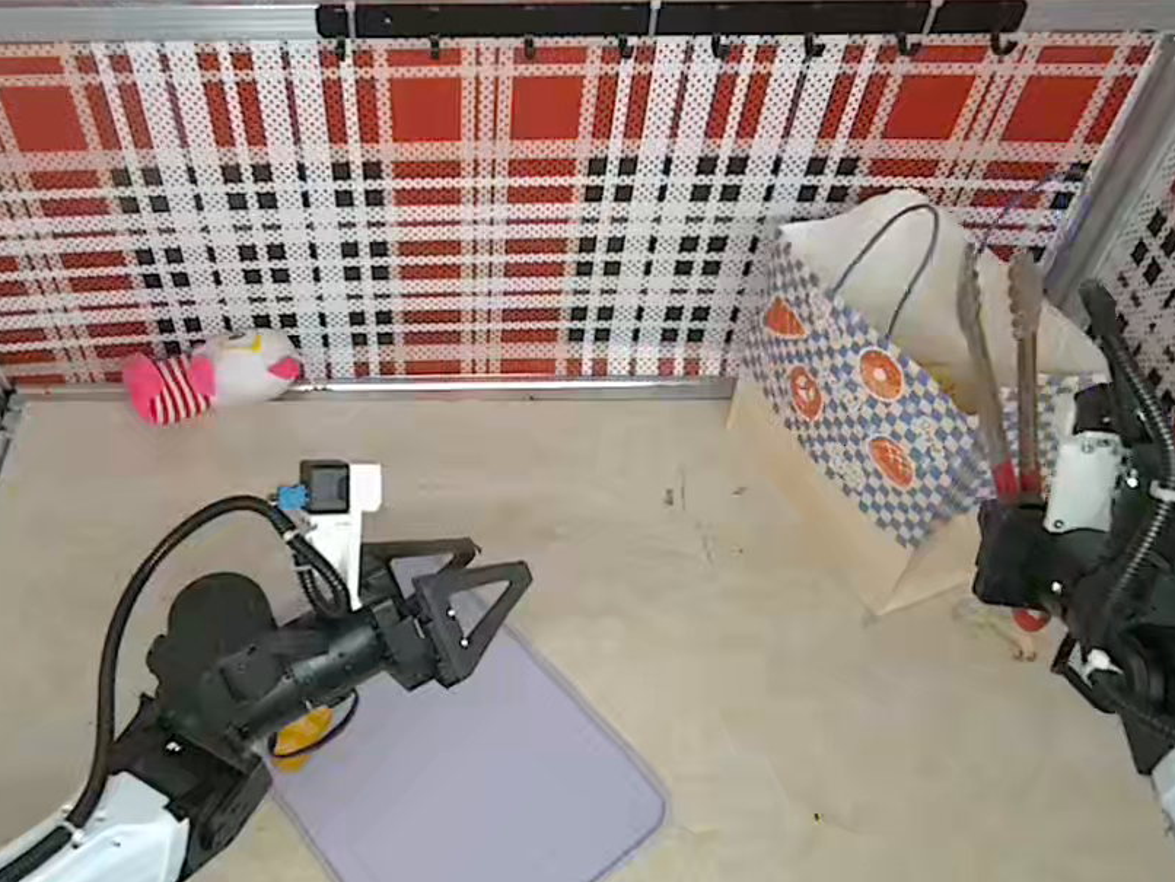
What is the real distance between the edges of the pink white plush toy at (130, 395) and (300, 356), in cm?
18.8
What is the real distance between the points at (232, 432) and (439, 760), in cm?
47.5
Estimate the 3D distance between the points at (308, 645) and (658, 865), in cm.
41.4
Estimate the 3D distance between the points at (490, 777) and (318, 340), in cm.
57.2
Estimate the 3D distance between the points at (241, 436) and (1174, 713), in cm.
92.3
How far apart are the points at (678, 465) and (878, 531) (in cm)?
24.9
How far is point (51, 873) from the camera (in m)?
0.516
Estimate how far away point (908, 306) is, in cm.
85.6
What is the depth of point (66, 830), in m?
0.531
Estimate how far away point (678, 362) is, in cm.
127.0
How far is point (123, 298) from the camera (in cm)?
118.5
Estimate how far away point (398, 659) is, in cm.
64.3
